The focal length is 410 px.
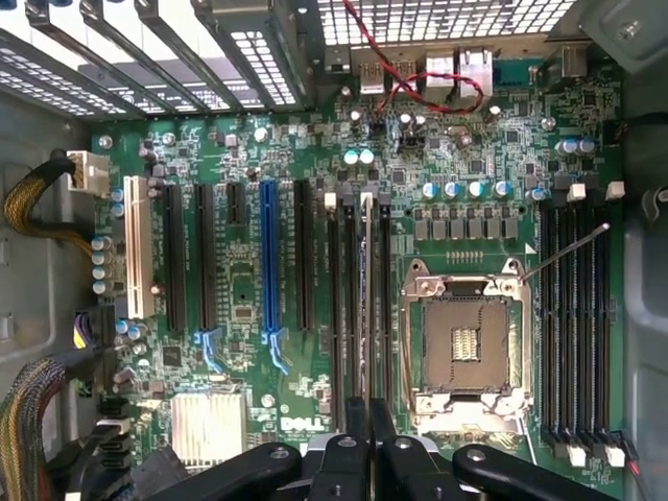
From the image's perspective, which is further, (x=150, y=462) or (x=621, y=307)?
(x=621, y=307)

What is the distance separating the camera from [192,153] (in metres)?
0.256

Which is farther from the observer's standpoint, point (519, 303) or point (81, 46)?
point (519, 303)

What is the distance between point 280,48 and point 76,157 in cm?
14.3

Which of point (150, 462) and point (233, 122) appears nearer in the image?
point (150, 462)

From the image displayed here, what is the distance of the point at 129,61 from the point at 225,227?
105 mm

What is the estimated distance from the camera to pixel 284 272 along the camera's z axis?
25.4 centimetres

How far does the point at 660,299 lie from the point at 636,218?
4.6cm

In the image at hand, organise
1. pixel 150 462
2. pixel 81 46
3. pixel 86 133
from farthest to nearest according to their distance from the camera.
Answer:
1. pixel 86 133
2. pixel 150 462
3. pixel 81 46

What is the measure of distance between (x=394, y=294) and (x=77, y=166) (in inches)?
7.82

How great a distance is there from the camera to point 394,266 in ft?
0.816

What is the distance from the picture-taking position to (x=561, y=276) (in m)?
0.238

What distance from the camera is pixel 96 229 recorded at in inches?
10.31

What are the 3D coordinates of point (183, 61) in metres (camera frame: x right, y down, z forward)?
(-0.066, -0.085, 0.179)

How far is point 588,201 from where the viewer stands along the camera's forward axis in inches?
8.93

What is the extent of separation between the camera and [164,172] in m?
0.256

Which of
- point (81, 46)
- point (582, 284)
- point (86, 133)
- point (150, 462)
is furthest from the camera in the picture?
point (86, 133)

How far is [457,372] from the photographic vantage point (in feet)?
0.807

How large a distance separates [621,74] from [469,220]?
0.122 metres

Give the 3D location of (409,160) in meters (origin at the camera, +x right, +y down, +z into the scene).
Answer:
(0.046, -0.057, 0.246)

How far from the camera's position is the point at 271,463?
8.8 centimetres

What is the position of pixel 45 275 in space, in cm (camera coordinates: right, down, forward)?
(-16.4, 1.1, 23.1)

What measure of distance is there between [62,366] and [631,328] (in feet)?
0.990
